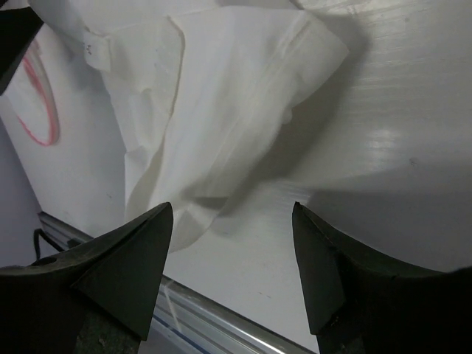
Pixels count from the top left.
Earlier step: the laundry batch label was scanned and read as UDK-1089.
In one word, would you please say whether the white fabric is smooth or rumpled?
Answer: Rumpled
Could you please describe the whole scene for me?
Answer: A piece of white fabric rests on a pale, slightly shiny surface, with two dark gripper fingers reaching in from the bottom of the view. At the left there is a reddish curved line on something pale, and a metallic-looking edge runs along the lower part of the scene. The lighting is rather dim.
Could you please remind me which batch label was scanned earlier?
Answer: UDK-1089
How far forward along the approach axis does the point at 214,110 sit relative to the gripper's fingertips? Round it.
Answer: 2 cm.
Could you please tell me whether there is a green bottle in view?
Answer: No, there isn't.
